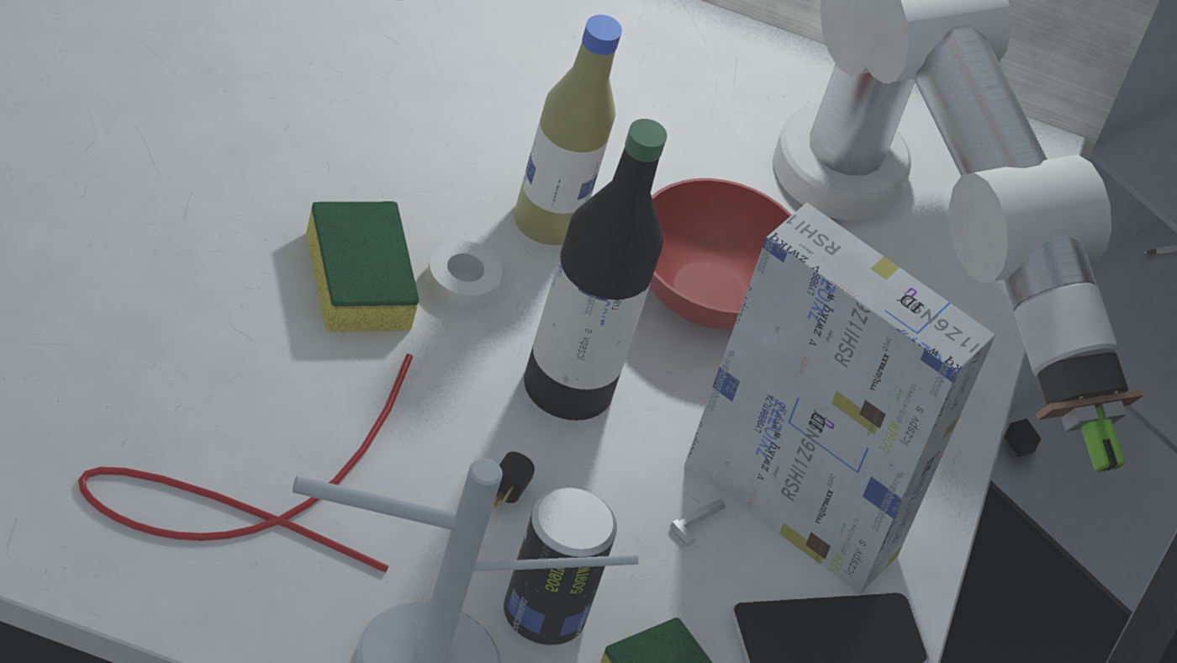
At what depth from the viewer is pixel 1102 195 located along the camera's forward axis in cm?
291.3

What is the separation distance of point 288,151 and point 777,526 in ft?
1.781

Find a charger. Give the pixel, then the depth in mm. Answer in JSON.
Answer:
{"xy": [514, 477], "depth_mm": 2856}

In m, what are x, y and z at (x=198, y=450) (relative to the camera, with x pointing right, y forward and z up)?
(-0.308, 2.849, -0.094)

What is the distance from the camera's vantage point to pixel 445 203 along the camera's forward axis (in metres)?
3.084

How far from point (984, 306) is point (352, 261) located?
56.8cm

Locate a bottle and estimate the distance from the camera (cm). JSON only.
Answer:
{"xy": [570, 138], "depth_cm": 298.2}

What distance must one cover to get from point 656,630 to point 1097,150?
1240mm

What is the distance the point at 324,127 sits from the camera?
3.113m

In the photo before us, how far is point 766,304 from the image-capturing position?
278.2 centimetres

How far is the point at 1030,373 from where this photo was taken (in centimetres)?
422.4

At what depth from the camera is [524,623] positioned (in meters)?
2.777

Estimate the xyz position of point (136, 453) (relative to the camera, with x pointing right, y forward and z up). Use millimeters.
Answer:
(-356, 2834, -96)

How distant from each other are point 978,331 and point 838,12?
436mm

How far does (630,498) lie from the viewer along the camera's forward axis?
2909 mm

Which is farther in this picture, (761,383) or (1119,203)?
(1119,203)

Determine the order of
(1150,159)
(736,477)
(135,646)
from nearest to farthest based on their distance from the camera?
(135,646), (736,477), (1150,159)

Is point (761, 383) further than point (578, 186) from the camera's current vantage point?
No

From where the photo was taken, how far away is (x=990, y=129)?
293.1 cm
